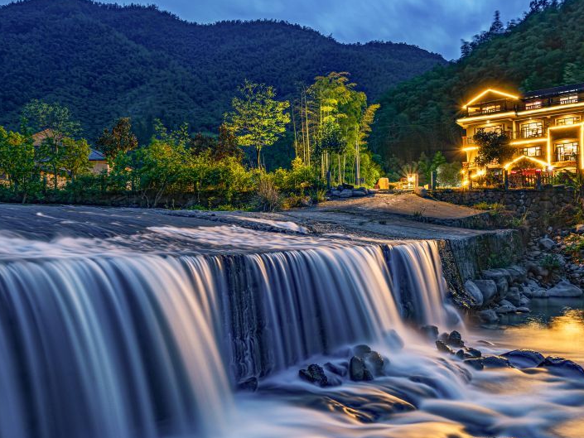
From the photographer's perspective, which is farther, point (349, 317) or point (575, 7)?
point (575, 7)

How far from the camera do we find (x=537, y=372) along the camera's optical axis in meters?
7.48

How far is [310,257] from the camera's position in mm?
8383

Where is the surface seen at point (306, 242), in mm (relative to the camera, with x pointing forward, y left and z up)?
(10714, -316, -523)

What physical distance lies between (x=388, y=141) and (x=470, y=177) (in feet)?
133

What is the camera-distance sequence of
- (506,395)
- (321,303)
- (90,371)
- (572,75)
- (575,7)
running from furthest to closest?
(575,7) → (572,75) → (321,303) → (506,395) → (90,371)

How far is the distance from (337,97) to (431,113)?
32538 millimetres

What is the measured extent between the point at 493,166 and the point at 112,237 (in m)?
32.2

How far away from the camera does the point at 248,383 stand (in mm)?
6297

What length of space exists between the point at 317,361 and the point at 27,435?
4413mm

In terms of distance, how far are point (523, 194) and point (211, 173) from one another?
14.6 metres

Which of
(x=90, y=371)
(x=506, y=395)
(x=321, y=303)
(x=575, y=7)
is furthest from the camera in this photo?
(x=575, y=7)

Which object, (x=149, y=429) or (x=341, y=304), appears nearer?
(x=149, y=429)

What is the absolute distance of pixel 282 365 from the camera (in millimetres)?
7065

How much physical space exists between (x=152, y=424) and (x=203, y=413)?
0.62 meters

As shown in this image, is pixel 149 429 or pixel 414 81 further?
pixel 414 81

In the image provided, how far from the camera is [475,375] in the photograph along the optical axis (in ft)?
24.0

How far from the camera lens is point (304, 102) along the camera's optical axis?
134 ft

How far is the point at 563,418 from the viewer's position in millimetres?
5914

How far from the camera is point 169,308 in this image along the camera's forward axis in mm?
5747

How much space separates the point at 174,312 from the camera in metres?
5.79

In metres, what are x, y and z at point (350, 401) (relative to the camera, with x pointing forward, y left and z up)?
(6.05, -0.75, -2.33)

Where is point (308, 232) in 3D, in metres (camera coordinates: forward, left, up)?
(13.23, -0.46, -0.37)
